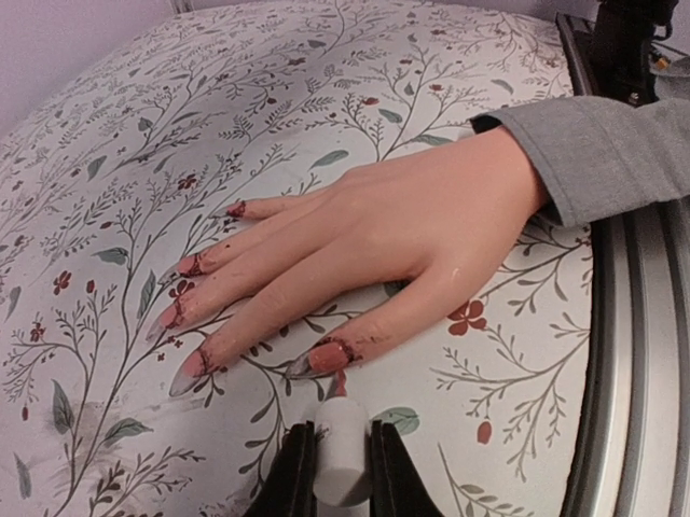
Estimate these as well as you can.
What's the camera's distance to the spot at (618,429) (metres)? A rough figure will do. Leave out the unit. 0.10
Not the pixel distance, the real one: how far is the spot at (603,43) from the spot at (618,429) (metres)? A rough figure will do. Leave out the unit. 0.34
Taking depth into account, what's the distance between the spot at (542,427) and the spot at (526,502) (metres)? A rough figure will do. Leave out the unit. 0.03
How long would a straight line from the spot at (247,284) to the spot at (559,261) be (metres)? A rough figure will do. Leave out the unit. 0.14
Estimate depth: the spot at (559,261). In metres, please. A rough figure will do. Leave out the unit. 0.16
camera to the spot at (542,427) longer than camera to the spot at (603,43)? No.
